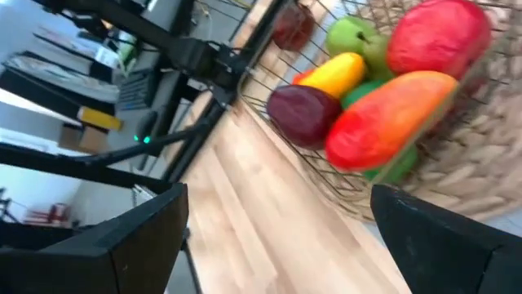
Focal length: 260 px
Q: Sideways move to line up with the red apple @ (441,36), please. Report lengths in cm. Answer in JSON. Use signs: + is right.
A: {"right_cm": 14.5}
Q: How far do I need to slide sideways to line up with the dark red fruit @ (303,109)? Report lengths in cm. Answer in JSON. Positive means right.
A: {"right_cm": 3.6}
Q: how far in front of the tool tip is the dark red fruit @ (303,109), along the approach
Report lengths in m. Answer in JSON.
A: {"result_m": 0.177}
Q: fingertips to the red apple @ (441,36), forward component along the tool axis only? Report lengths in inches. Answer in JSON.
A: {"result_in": 5.8}
